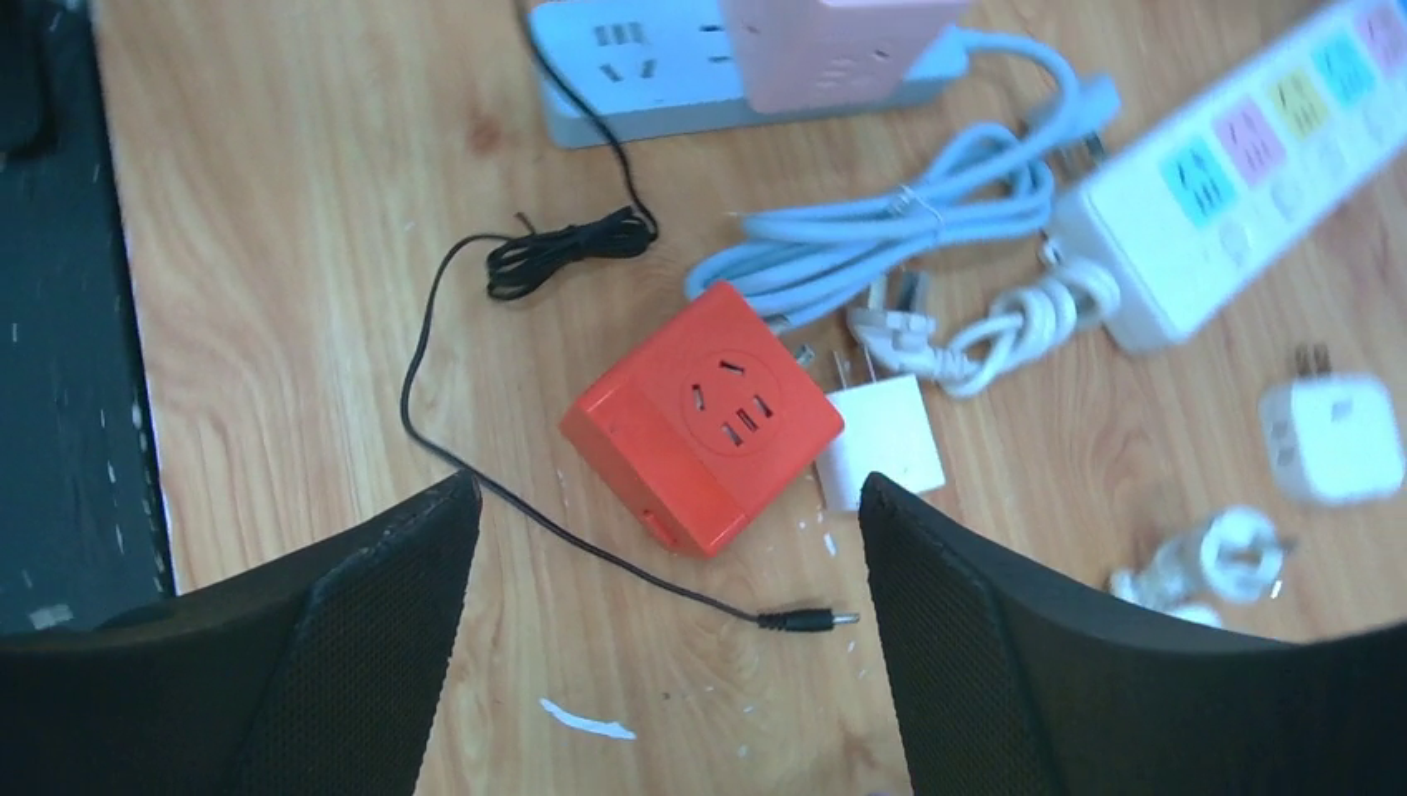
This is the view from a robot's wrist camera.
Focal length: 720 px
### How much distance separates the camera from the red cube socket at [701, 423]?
20.3 centimetres.

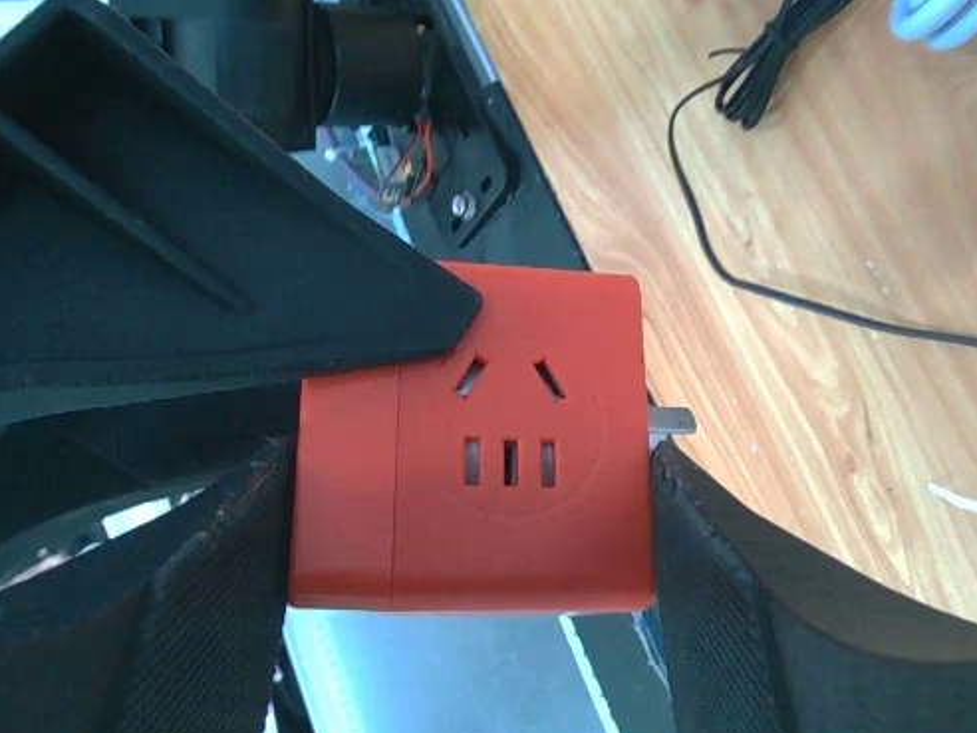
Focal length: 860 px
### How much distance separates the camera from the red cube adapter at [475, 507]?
13.3 centimetres.

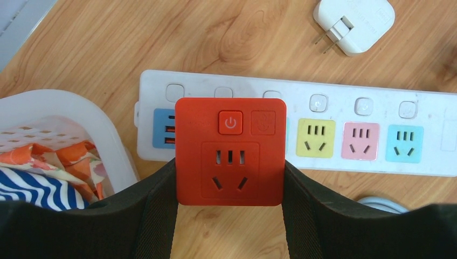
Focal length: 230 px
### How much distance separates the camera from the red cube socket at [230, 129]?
12.0 centimetres.

